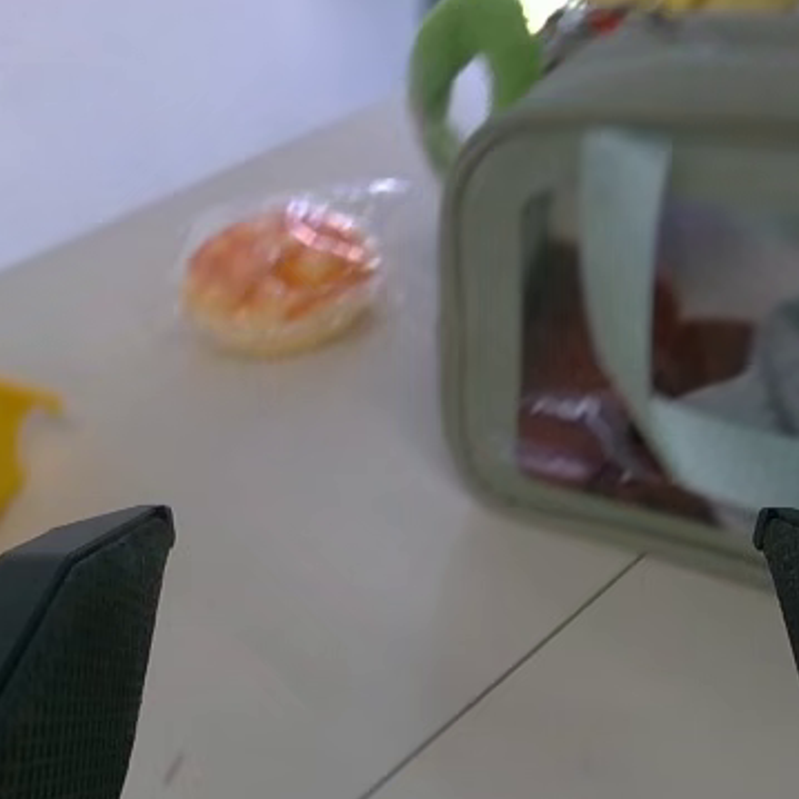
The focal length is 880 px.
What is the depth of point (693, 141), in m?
0.236
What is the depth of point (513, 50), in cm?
28.8
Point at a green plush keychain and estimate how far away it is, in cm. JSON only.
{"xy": [479, 21], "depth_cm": 29.7}
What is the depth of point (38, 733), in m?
0.067
